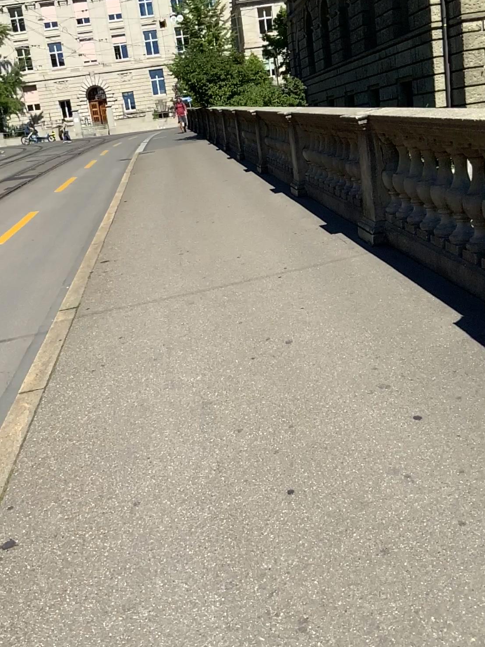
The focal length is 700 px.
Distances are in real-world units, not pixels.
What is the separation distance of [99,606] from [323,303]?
2.77 metres

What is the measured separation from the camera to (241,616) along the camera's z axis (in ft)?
6.57

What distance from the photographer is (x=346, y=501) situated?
244 centimetres

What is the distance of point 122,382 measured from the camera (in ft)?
12.4

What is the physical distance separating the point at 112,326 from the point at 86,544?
241 cm

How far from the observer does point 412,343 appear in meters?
3.68

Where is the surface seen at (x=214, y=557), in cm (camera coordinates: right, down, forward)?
(-9, 74, 227)

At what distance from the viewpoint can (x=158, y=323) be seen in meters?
4.63

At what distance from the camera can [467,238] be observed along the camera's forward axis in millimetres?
4240

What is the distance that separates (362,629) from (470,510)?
0.60 m

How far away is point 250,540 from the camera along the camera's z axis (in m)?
2.32

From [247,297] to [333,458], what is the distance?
91.4 inches

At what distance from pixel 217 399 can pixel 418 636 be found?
1728 millimetres

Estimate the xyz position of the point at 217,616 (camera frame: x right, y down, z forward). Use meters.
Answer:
(-0.07, 0.82, 2.01)

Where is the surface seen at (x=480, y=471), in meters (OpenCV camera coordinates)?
(0.82, 0.51, 2.48)

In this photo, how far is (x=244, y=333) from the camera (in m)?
4.24

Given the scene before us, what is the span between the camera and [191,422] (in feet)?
10.5

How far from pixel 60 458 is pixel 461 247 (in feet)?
8.81
